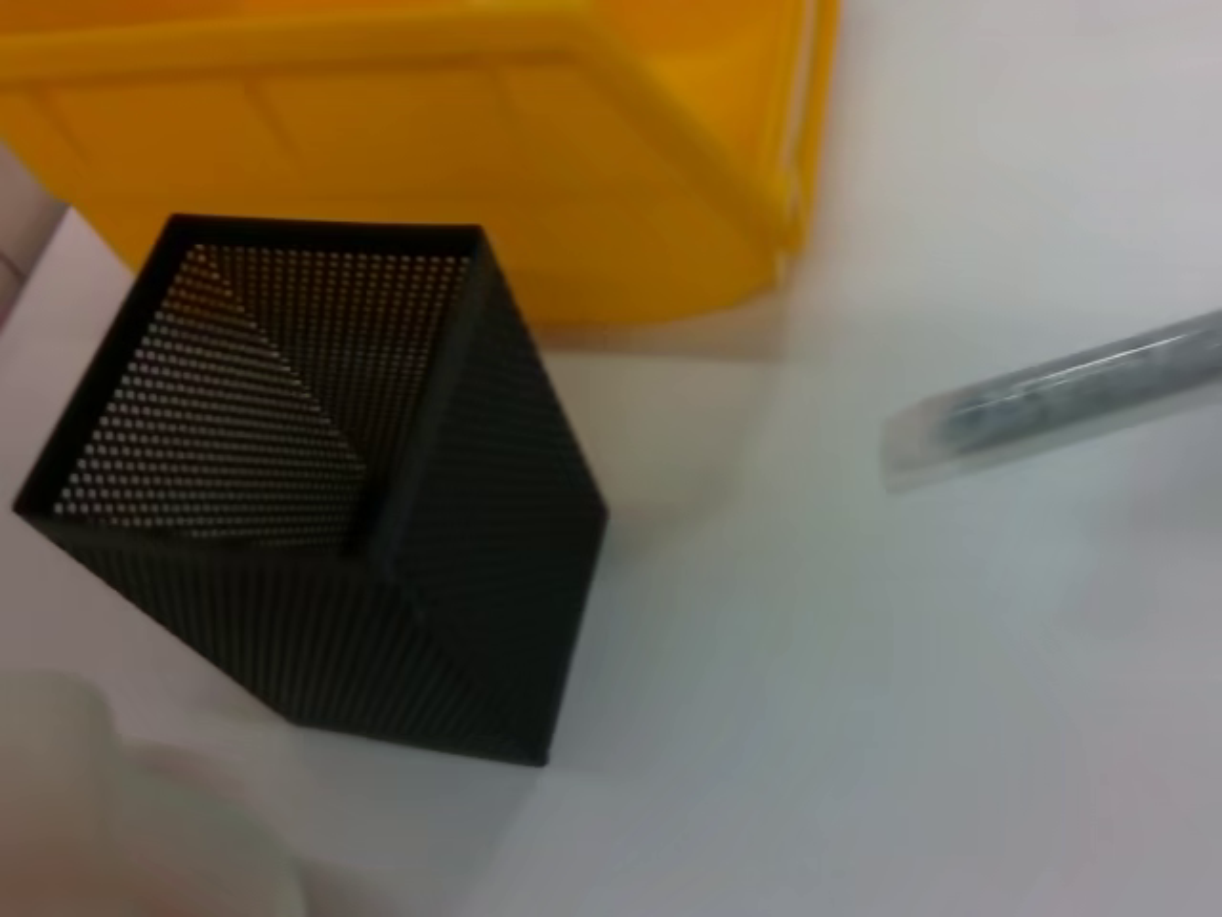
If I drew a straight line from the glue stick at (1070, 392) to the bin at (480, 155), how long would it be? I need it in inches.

Roughly 6.1 inches

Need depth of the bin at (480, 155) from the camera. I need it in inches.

Roughly 11.2 inches

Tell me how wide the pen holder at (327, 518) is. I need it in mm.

Roughly 129 millimetres

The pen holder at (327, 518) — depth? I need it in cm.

Roughly 30.0 centimetres

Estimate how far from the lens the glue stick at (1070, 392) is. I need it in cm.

Roughly 28.9 centimetres

